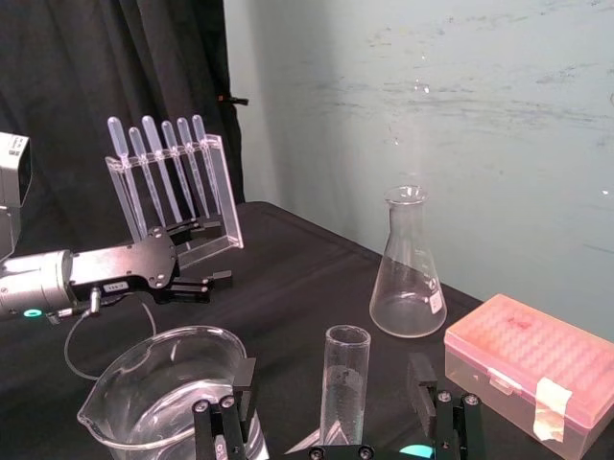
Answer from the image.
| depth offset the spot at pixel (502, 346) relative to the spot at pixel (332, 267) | -250 millimeters |
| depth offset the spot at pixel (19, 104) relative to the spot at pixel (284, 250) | 338 millimeters |
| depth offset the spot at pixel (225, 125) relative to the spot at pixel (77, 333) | 682 millimeters |
